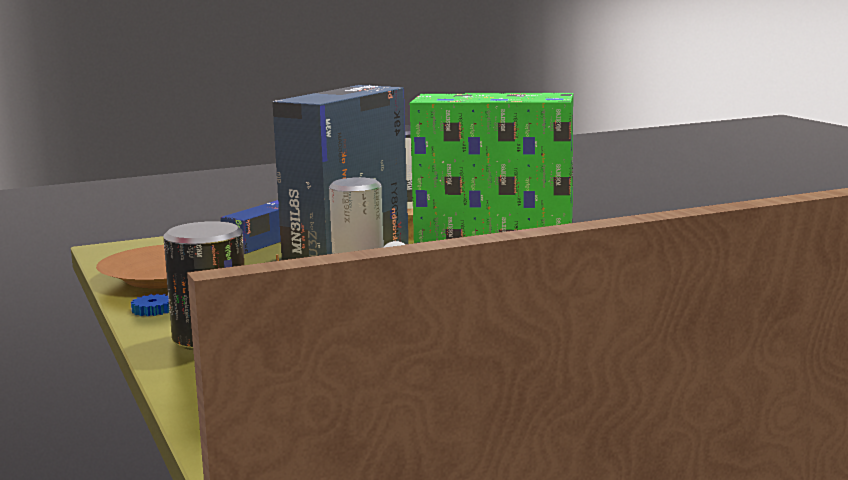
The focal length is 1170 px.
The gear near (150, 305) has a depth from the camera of 4 feet.
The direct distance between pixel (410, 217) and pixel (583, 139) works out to 17 feet.
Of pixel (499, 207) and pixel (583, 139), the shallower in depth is pixel (499, 207).
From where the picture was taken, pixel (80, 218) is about 16 feet away.
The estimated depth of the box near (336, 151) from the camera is 4 feet.
